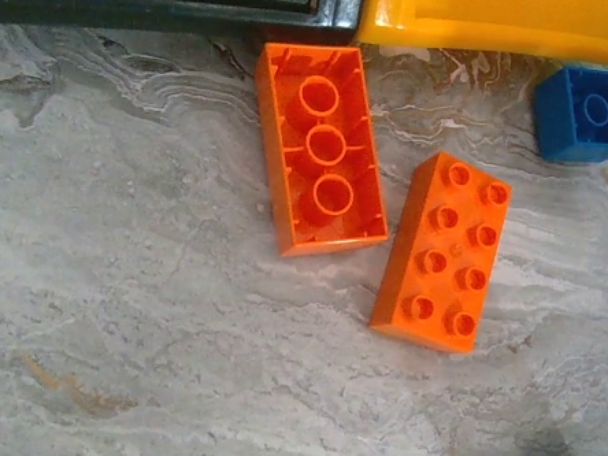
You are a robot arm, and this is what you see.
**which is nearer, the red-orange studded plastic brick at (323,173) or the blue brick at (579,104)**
The red-orange studded plastic brick is closer to the camera.

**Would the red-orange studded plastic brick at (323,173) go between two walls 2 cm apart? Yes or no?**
no

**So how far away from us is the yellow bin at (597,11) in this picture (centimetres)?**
It's roughly 19.0 cm from the lens.

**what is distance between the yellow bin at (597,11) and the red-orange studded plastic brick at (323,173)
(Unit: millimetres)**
Looks like 116 mm.

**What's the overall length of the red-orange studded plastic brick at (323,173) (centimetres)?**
It measures roughly 6.4 cm.

